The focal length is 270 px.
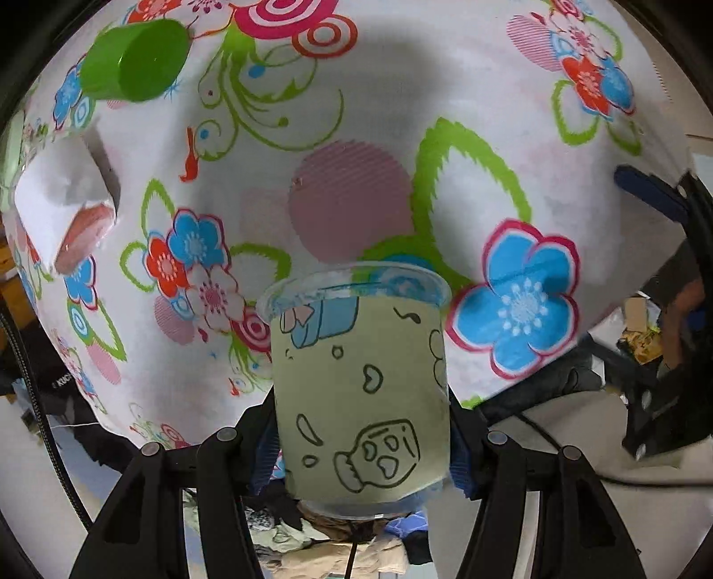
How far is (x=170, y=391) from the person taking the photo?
18.6 centimetres

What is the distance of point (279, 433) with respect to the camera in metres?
0.08

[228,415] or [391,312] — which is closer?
[391,312]

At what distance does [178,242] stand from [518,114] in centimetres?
18.8

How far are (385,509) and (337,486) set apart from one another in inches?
0.87

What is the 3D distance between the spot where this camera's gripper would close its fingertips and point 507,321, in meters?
0.09

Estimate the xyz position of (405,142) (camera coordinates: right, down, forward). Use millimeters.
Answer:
(20, -72, 100)

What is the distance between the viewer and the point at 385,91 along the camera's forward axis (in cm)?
9.0

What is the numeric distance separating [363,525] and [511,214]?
1.05 meters

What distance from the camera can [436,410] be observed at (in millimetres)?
79

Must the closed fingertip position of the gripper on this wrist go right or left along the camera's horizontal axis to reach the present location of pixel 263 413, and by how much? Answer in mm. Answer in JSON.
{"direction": "left", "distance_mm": 33}

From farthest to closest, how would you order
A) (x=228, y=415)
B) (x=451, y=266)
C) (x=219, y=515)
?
(x=228, y=415) → (x=451, y=266) → (x=219, y=515)

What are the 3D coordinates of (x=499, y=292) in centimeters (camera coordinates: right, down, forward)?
(7.1, -0.9, 12.6)

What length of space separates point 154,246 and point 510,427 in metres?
0.39

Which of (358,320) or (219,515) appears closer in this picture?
(219,515)

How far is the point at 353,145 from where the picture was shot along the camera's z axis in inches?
4.03

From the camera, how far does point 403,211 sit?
0.11 m

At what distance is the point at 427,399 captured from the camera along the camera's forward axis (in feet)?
0.25

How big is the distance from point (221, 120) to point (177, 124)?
0.03m

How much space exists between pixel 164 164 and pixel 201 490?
0.506 ft

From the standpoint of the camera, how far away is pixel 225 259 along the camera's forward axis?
5.13 inches

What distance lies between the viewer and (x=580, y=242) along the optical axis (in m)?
0.11

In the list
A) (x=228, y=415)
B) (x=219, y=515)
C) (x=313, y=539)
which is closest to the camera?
(x=219, y=515)

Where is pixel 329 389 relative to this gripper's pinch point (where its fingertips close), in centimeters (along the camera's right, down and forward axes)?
(-0.8, -1.3, -5.9)

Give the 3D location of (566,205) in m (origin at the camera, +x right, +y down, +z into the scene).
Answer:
(0.105, -0.053, 0.102)

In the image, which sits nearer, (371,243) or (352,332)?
(352,332)

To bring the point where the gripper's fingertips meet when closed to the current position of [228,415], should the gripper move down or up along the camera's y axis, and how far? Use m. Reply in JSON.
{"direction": "down", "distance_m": 0.048}
